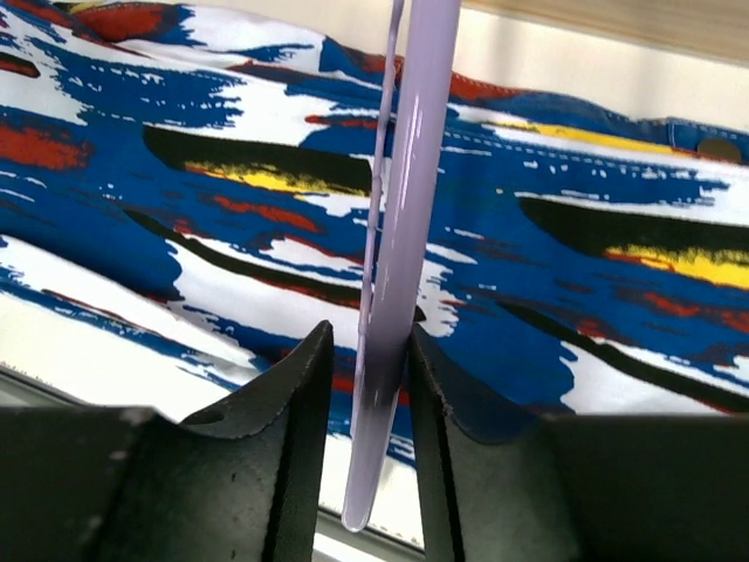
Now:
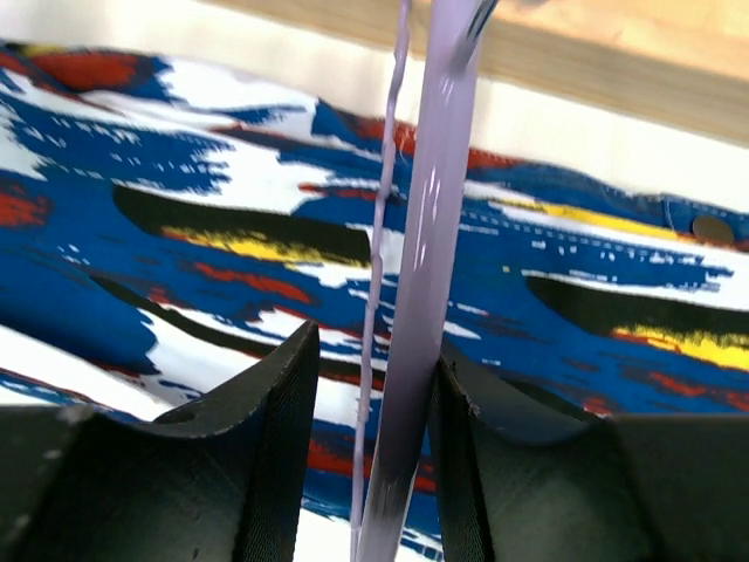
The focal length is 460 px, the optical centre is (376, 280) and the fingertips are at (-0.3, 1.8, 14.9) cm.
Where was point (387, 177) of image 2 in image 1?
[386, 103]
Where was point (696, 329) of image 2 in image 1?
[690, 246]
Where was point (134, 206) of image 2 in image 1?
[160, 144]
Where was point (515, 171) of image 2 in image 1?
[516, 99]
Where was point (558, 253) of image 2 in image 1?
[550, 172]
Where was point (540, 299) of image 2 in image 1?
[533, 221]
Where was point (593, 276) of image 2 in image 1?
[585, 195]
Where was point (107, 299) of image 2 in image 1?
[138, 231]
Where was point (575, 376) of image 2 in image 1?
[568, 299]
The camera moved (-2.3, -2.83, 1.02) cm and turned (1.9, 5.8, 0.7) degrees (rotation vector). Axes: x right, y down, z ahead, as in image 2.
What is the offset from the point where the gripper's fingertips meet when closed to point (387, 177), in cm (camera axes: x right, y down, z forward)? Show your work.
Same point in image 1: (386, 103)
Lens distortion: small
With the camera's turn undone = (386, 103) rotated by (-1.9, -5.8, -0.7) degrees = (337, 120)
Parallax in y = 120 − 177 = -57 px
Pixels from centre = 120 − 280 = -160 px
Depth = (focal length × move down − pixels from centre × move ahead) ÷ parallax = (460 × (-2.83) − (-160) × 1.02) ÷ (-57) = (-1301.8 − (-163.2)) ÷ (-57) = -1138.6 ÷ (-57) = 20.0 cm
Right of the camera = (x − centre x) × depth ÷ focal length = (387 − 376) × 20.0 ÷ 460 = 0.5 cm
Down from the camera = (y − centre y) × depth ÷ focal length = (177 − 280) × 20.0 ÷ 460 = -4.5 cm
Offset = (right, down, depth) − fingertips = (0.5, -4.5, 20.0) − (-0.3, 1.8, 14.9) = (0.8, -6.3, 5.1) cm
Is that point where the fingertips would close? no
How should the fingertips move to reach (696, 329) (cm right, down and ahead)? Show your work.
Same point in image 1: (690, 246)
Lens distortion: small
With the camera's turn undone = (690, 246) rotated by (-1.9, -5.8, -0.7) degrees = (625, 260)
Parallax in x = 625 − 696 = -71 px
Pixels from centre = 625 − 376 = 249 px
Depth = (focal length × move right − pixels from centre × move ahead) ÷ parallax = (460 × (-2.3) − 249 × 1.02) ÷ (-71) = (-1058 − 253.98) ÷ (-71) = -1311.98 ÷ (-71) = 18.5 cm
Right of the camera ≈ 13.1 cm
Down from the camera ≈ 2.0 cm
Offset = (right, down, depth) − fingertips = (13.1, 2.0, 18.5) − (-0.3, 1.8, 14.9) = (13.4, 0.2, 3.6) cm
Is that point where the fingertips would close? no
